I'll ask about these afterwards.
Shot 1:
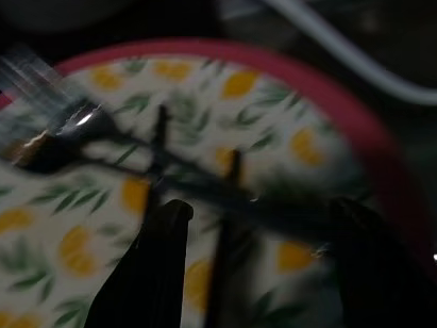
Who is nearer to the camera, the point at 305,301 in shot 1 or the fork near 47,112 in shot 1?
the point at 305,301 in shot 1

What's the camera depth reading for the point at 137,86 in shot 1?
20.2 cm

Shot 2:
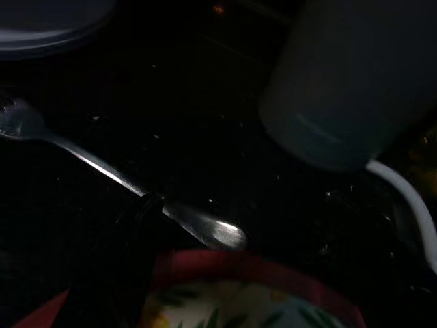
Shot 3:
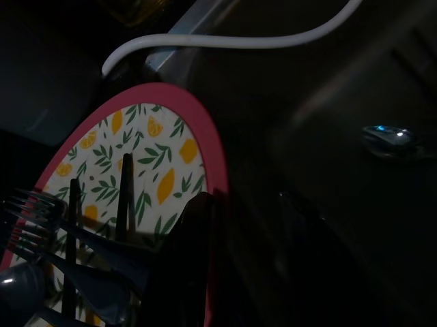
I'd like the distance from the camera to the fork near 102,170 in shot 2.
15.4 cm

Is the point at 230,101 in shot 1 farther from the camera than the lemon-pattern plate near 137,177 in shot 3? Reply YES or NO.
YES

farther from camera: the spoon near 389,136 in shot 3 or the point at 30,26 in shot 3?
the spoon near 389,136 in shot 3

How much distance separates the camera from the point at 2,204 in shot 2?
12.7 cm

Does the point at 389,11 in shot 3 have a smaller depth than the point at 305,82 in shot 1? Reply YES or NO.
NO

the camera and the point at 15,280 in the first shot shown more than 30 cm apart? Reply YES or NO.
NO

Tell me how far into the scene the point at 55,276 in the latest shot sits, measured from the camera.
17.0 cm

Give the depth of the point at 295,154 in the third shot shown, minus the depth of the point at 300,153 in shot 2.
12.4 cm

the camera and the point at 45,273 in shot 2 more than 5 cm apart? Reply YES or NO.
YES

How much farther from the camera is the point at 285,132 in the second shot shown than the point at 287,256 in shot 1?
7.6 cm

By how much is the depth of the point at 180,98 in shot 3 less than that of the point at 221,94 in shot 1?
4.3 cm

